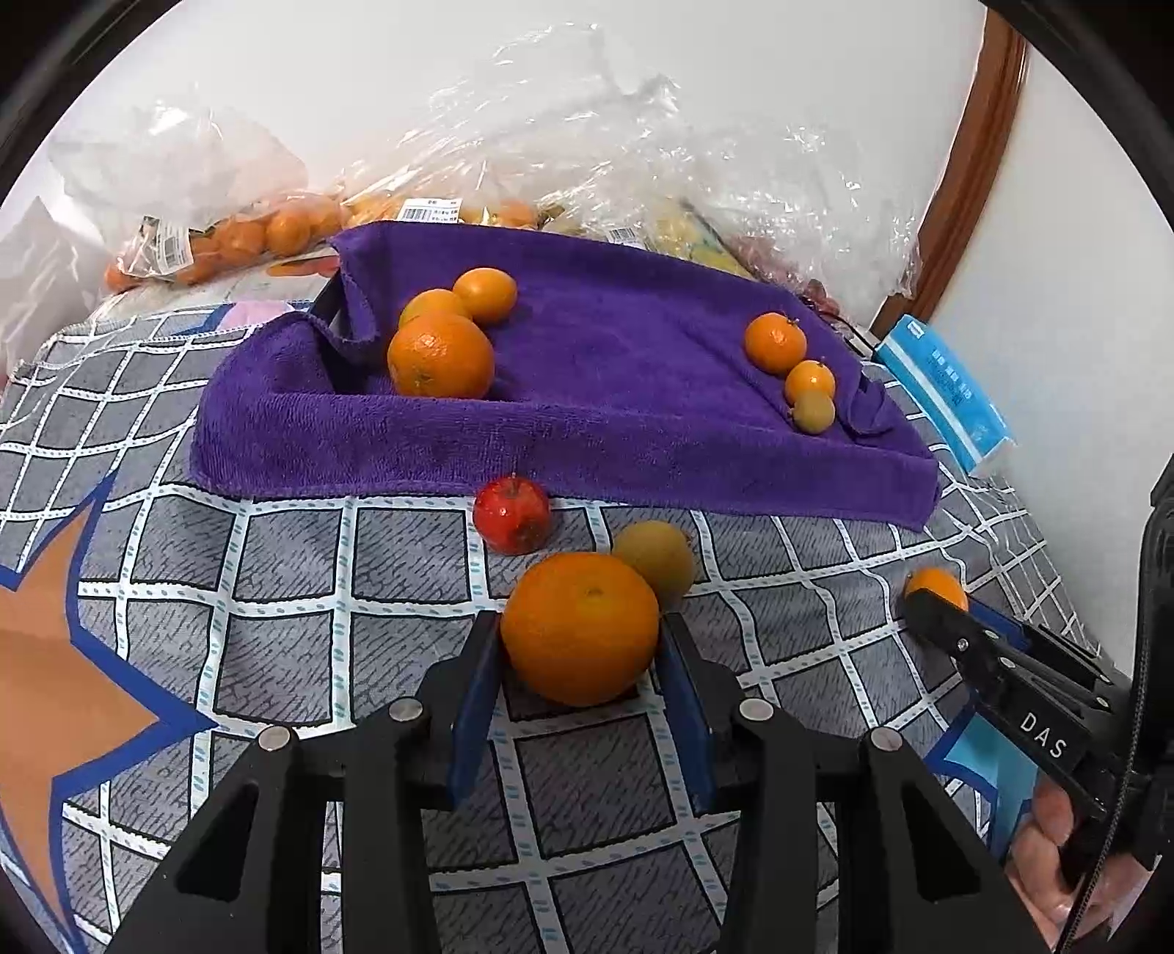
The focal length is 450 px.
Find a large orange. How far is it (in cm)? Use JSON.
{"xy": [580, 627], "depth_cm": 10.0}
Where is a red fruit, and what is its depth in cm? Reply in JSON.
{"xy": [511, 514], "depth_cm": 13.3}
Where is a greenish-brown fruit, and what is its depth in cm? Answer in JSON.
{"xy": [653, 561], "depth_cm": 13.1}
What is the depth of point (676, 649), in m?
0.098
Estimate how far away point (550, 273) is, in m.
0.273
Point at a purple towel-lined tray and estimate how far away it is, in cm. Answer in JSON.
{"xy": [660, 455], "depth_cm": 15.4}
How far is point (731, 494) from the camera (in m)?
0.172
